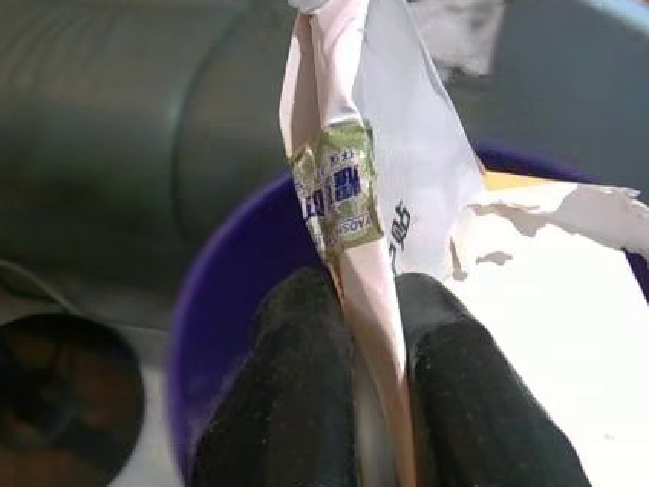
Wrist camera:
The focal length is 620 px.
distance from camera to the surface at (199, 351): 29.3 cm.
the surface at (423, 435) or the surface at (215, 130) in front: The surface at (423, 435).
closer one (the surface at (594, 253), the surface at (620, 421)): The surface at (620, 421).
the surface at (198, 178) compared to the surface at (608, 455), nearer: The surface at (608, 455).
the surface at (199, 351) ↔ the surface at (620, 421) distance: 19.7 cm.
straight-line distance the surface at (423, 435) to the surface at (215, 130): 57.1 cm.
